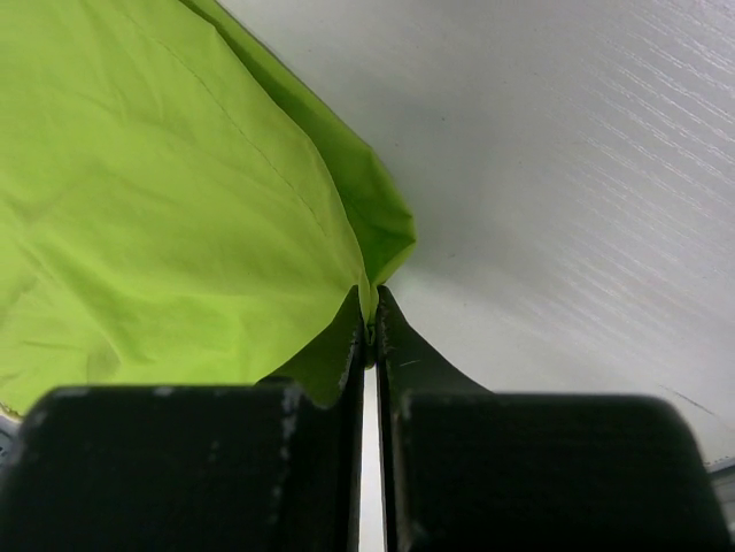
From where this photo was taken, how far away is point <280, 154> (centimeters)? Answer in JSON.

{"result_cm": 15.4}

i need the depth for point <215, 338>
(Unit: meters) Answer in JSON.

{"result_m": 0.204}

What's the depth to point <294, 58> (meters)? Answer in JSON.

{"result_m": 0.143}

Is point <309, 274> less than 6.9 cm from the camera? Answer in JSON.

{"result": false}

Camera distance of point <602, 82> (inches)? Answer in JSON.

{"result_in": 4.5}

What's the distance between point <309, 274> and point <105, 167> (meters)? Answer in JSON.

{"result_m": 0.098}

